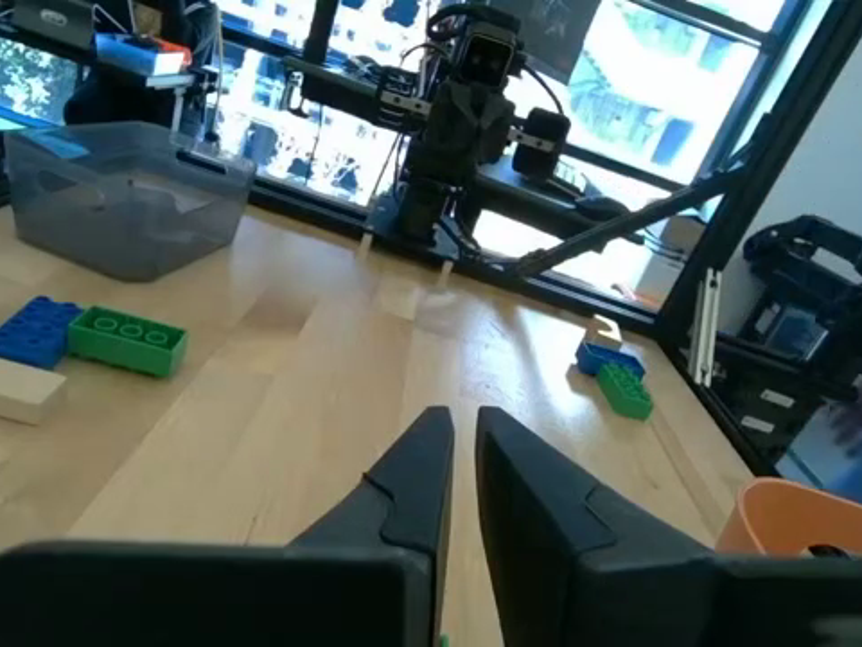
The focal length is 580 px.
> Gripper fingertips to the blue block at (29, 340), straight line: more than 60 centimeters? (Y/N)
N.
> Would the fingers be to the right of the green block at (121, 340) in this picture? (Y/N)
Y.
